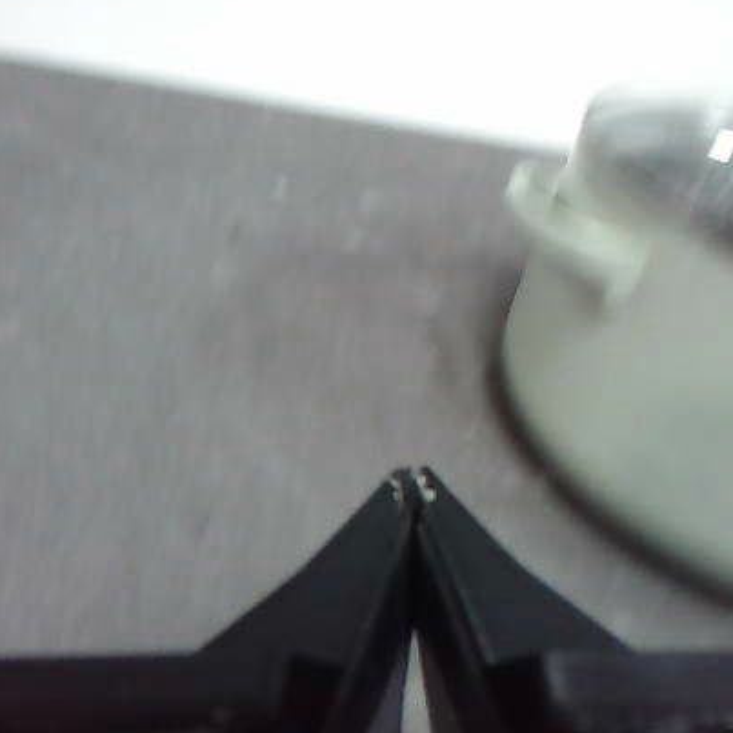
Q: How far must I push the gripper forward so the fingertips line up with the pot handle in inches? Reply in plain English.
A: Estimated 7.0 inches.
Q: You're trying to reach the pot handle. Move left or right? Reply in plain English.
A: That's right.
